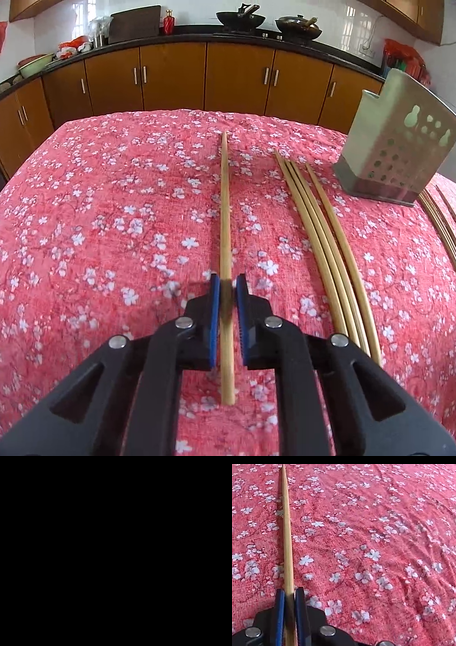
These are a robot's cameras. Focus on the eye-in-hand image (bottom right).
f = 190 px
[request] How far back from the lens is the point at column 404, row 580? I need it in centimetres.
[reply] about 14.2 cm
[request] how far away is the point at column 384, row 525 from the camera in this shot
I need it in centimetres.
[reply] about 17.8 cm
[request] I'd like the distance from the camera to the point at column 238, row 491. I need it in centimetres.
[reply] about 19.1 cm
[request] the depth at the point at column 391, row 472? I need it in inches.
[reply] about 10.0 in
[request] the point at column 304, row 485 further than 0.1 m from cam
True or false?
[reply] true
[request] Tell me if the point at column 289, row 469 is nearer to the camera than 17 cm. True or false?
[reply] false
